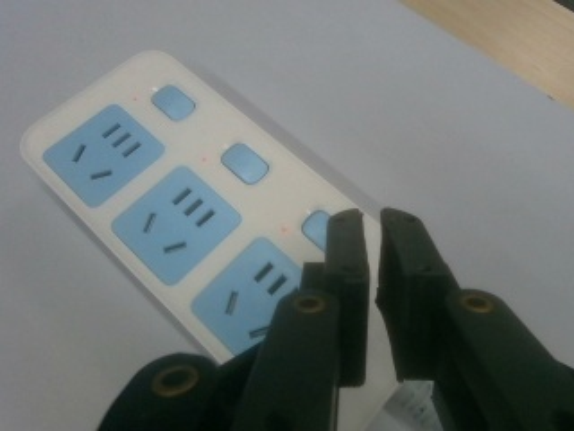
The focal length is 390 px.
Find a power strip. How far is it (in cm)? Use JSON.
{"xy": [201, 202], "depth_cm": 14.1}
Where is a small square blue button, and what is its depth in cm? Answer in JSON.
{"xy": [171, 101], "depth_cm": 15.8}
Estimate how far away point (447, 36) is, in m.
0.217
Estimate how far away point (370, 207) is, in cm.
17.6
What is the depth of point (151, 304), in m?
0.155
